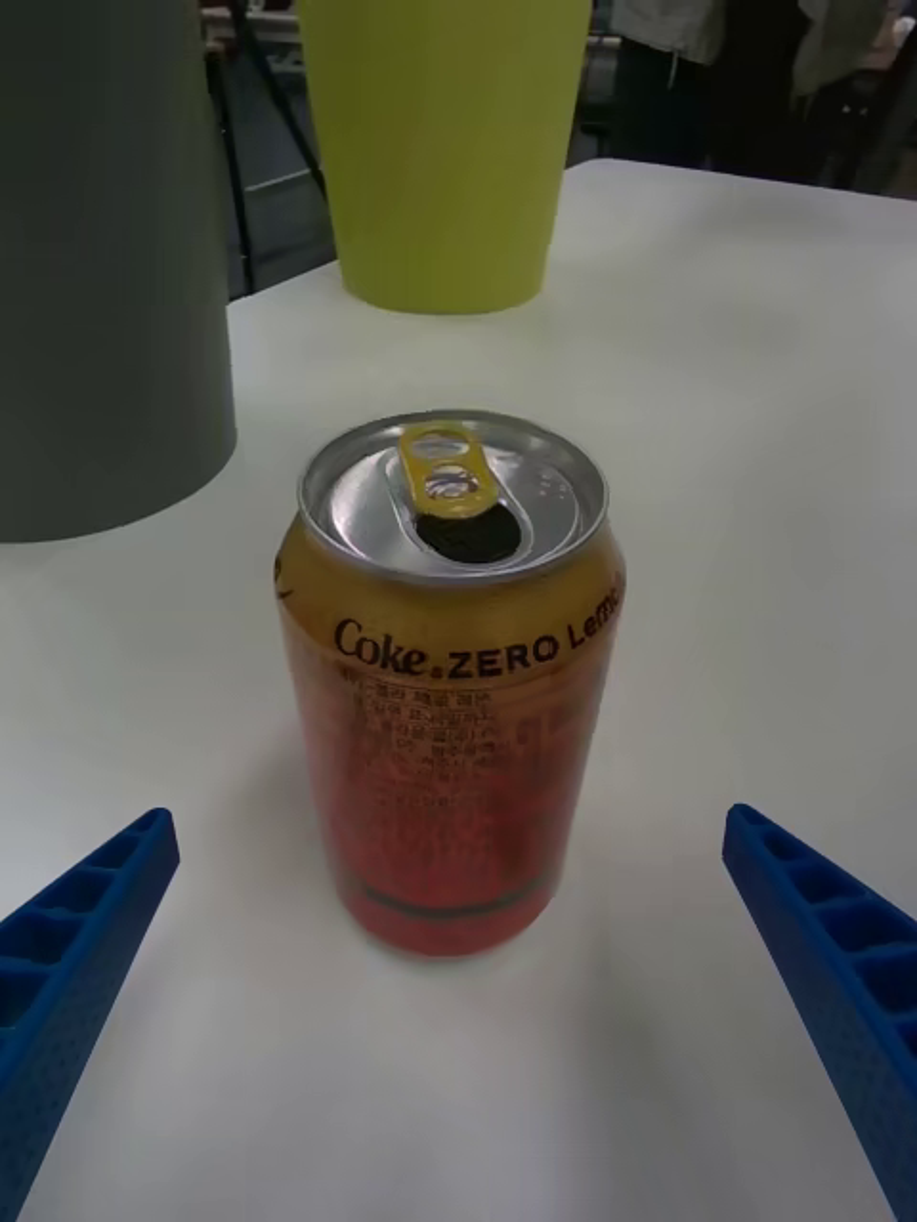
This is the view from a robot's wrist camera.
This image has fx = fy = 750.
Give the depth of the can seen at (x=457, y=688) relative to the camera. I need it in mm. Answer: 126 mm
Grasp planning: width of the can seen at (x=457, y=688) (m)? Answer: 0.062 m
